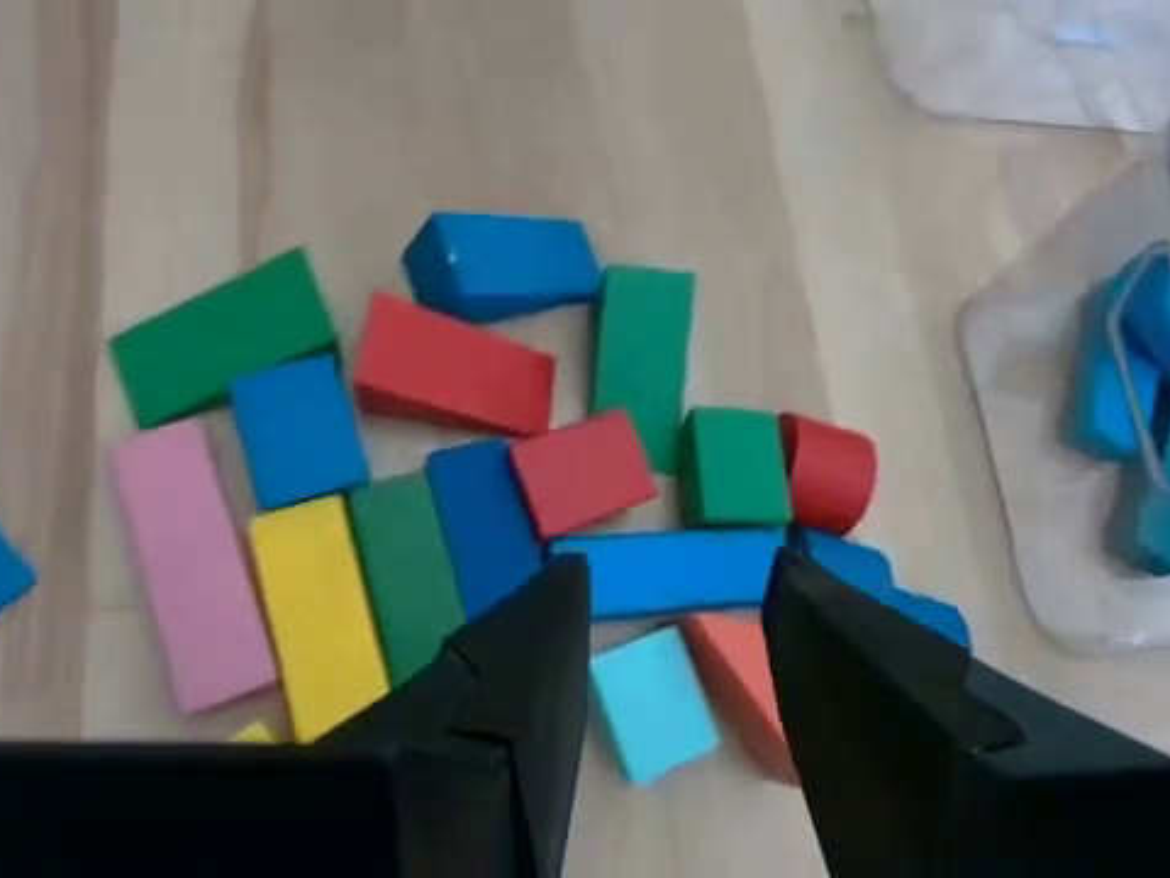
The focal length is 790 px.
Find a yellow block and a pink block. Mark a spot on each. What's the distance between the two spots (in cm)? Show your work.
Yellow block: at (301, 535), depth ≈ 21.7 cm
Pink block: at (164, 471), depth ≈ 21.4 cm
Difference across the image ≈ 4.0 cm
Depth difference = 21.7 - 21.4 = 0.3 cm
Total distance = √(difference across the image² + depth difference²) = √(4.0² + 0.3²) = 4.0 cm
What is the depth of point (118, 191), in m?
0.246
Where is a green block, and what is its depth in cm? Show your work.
Pixel: (252, 325)
Opposite edges: (124, 390), (321, 294)
Span in pixels = √((321 - 124)² + (390 - 294)²) = 219 px
Physical span ≈ 6.3 cm
Distance = focal length · physical span / span in pixels = 790 · 6.3 / 219 = 22.7 cm
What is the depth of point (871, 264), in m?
0.313
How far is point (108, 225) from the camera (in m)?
0.242
